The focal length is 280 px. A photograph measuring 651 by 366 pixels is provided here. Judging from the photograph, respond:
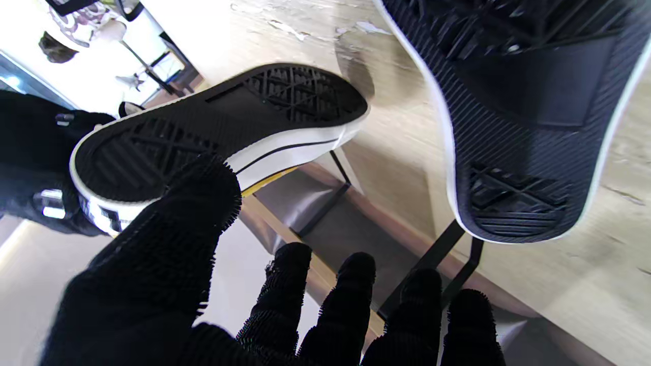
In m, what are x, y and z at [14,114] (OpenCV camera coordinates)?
(-0.192, -0.050, 0.172)

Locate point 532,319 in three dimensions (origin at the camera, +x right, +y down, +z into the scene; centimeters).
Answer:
(29.6, 17.3, 38.0)

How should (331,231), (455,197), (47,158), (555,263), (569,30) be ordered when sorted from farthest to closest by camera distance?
(331,231) > (555,263) > (47,158) > (455,197) > (569,30)

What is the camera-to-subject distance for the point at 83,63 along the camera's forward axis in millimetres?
2240

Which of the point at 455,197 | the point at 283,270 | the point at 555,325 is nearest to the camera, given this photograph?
the point at 283,270

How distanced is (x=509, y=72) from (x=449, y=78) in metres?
0.02

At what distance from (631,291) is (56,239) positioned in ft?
3.63

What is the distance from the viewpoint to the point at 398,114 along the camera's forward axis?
0.878 feet

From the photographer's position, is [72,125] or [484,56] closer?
[484,56]

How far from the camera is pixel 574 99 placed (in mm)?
95

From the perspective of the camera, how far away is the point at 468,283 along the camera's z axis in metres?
0.42

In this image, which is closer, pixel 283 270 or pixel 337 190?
pixel 283 270

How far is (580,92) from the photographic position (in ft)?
0.30

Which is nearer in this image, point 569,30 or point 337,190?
point 569,30

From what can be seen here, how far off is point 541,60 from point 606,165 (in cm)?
11.2

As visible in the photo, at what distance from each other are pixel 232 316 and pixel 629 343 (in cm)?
53.4

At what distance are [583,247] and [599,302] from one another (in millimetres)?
85

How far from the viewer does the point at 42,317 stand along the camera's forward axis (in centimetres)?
65.2

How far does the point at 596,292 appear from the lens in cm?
24.4

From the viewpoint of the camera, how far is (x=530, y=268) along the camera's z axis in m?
0.30

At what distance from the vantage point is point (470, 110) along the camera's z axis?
11.3 cm

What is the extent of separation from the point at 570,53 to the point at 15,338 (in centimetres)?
104.6

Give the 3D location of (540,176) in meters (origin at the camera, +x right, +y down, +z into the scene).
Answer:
(0.098, -0.008, 0.121)
